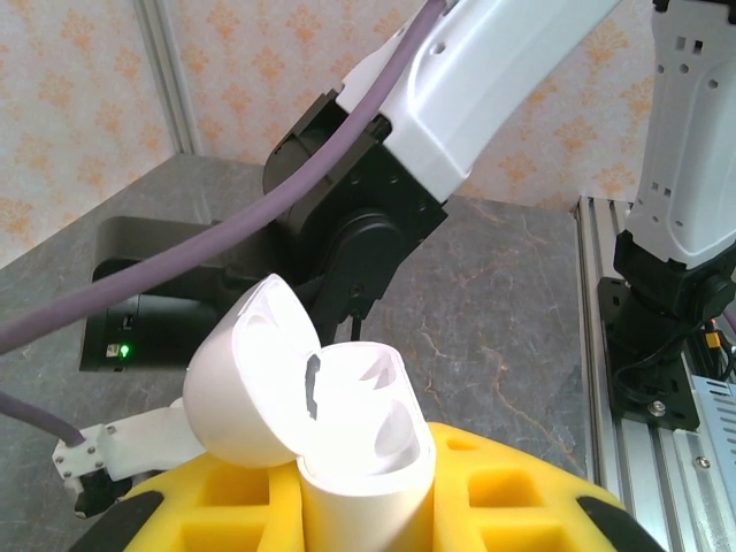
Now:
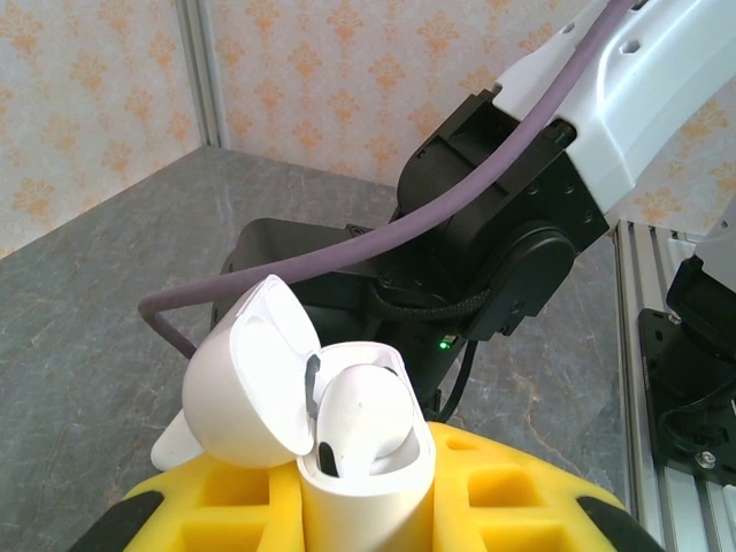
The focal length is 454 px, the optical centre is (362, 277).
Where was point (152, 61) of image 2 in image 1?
[118, 75]
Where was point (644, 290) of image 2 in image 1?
[603, 260]
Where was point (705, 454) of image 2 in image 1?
[656, 404]
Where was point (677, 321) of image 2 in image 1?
[629, 286]
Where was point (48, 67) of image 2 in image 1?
[16, 88]
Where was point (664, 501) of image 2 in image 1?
[621, 449]
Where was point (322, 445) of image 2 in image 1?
moved
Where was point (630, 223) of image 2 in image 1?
[590, 198]
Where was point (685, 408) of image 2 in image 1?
[639, 364]
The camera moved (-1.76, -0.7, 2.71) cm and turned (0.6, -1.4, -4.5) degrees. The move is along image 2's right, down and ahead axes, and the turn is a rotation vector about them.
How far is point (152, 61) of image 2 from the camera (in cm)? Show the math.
Match in image 1: (118, 75)
Lens distortion: small
With the camera's turn undone = (118, 75) rotated by (-0.6, 1.4, 4.5) degrees = (149, 65)
Shift in y = 65 − 61 = 4 px, too small to triangulate
Depth by eye ≈ 70.9 cm
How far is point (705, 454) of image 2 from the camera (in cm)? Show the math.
Match in image 1: (656, 404)
Lens distortion: small
With the camera's turn undone = (656, 404) rotated by (-0.6, 1.4, 4.5) degrees = (662, 435)
Shift in x = 662 − 705 = -43 px
Pixels from centre = 662 − 362 = 300 px
Depth = (focal length × move right − pixels from centre × move ahead) / shift = (454 × (-1.76) − 300 × 2.71) / (-43) = (-799.04 − 813) / (-43) = -1612.04 / (-43) = 37.5 cm
